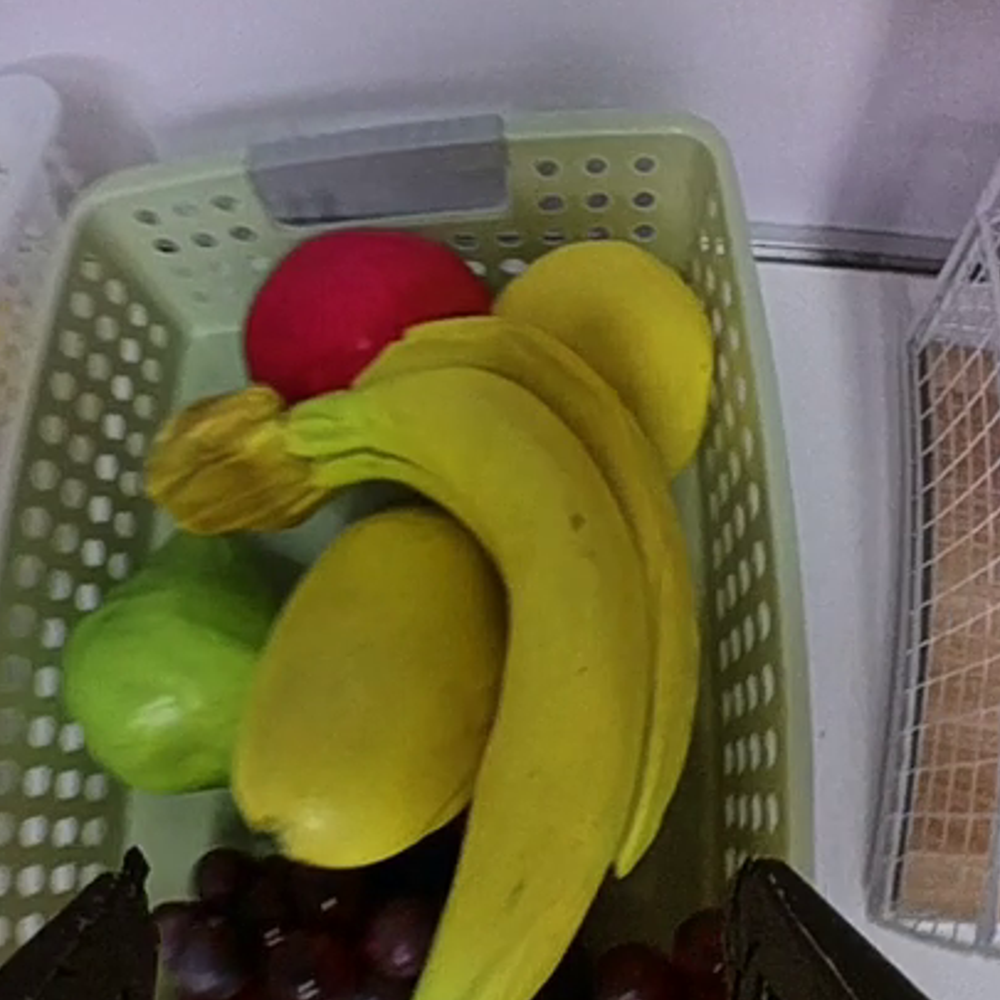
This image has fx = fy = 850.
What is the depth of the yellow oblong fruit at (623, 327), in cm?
24.0
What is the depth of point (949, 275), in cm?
23.9
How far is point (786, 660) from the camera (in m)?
0.175
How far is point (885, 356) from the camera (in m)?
0.278
